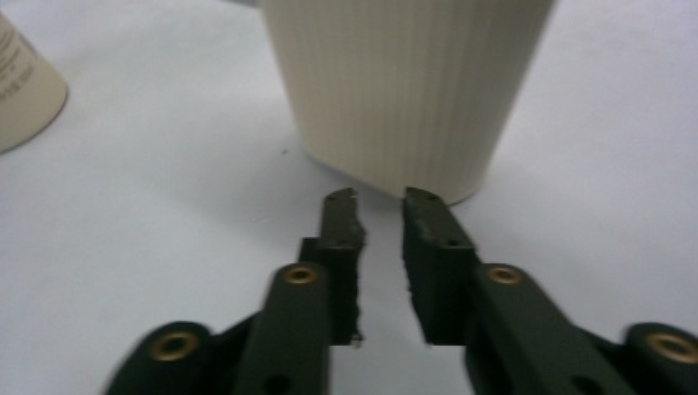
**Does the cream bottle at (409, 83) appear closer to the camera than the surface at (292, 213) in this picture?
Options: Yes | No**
Yes

